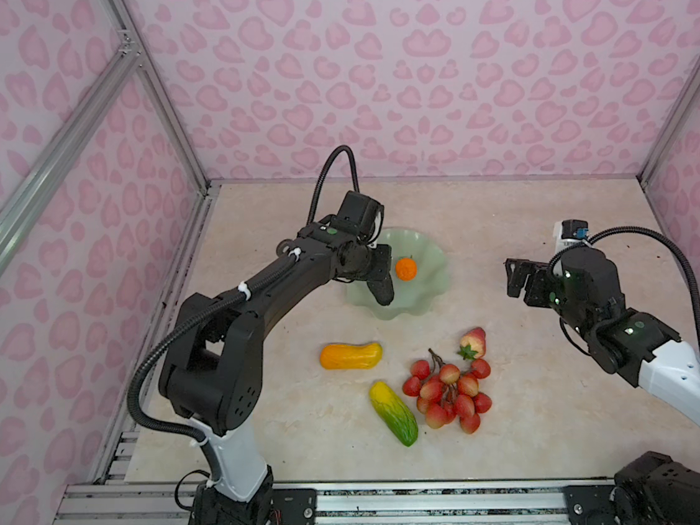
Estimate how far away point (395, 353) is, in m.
0.923
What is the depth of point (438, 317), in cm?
98.1
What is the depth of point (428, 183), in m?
1.231
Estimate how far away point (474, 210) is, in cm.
116.7
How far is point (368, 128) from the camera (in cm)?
114.9
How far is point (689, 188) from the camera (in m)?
1.100
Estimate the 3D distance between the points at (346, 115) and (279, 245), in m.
0.546
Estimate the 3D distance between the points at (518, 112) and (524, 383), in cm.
61.9
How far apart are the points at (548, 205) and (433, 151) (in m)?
0.323
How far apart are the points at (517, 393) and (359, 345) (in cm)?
31.5
